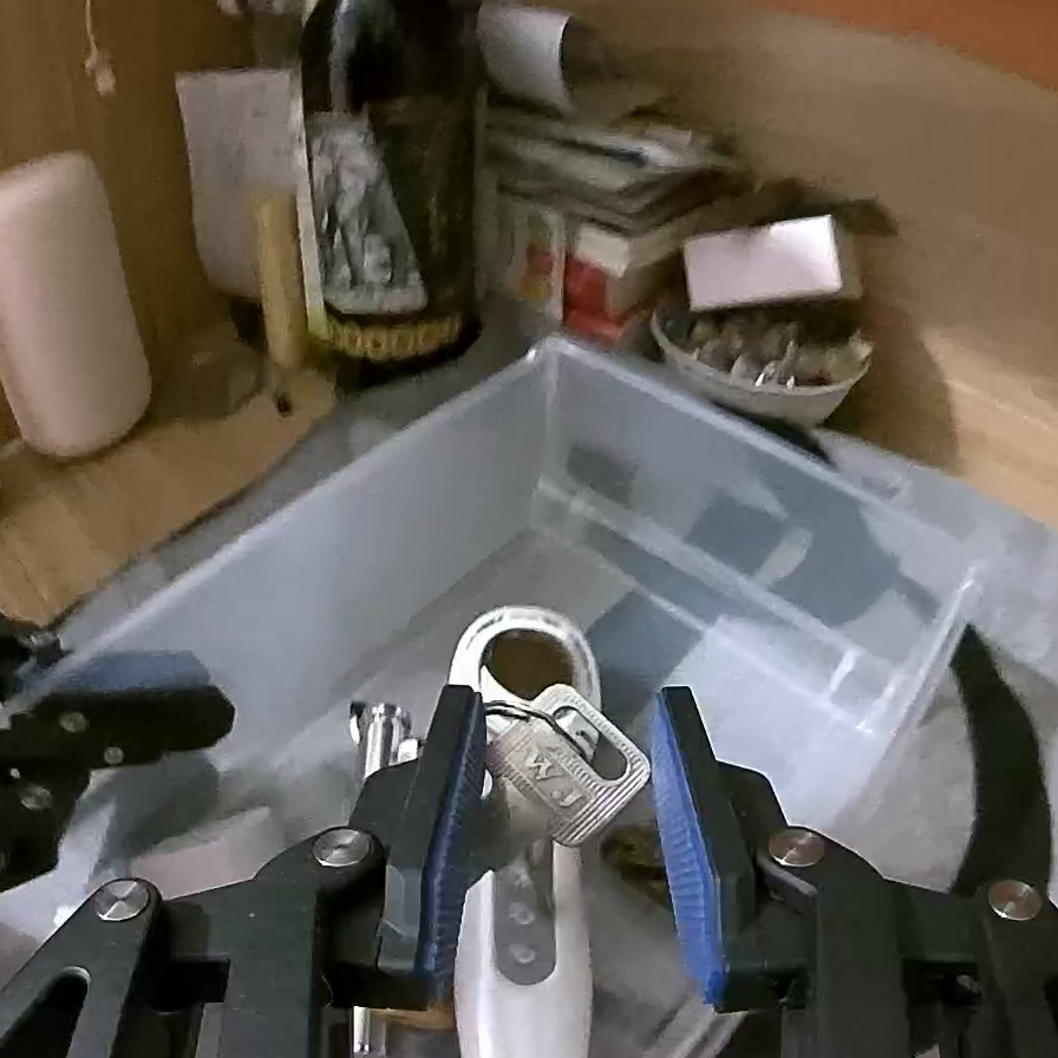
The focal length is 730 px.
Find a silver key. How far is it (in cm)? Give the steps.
Location: (529, 755)
Opposite edges: (522, 715), (616, 815)
Span in the image = sqrt((616 - 522)^2 + (815 - 715)^2) = 137 px
Actual span: about 2.3 cm
Depth = focal length * actual span / span in the image = 730 * 2.3 / 137 = 12.3 cm
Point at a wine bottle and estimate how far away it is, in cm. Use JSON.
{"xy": [391, 67], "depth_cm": 22.6}
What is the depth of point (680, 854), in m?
0.086
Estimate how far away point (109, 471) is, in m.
0.323
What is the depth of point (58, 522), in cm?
29.4
